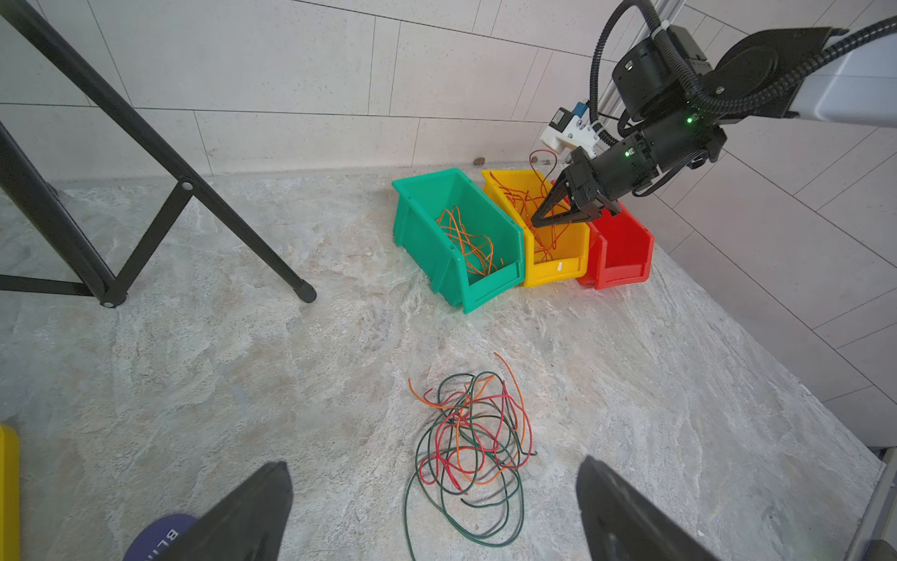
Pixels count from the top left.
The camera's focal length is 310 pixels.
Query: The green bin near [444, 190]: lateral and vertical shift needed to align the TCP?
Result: 1.1 cm to the right, 0.6 cm up
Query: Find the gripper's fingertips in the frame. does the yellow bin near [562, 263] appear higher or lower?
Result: Higher
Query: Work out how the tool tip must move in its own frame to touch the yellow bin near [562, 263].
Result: 18.2 cm to the right, 8.0 cm down, 35.9 cm forward
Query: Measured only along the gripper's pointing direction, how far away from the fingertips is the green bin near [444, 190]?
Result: About 42.4 cm
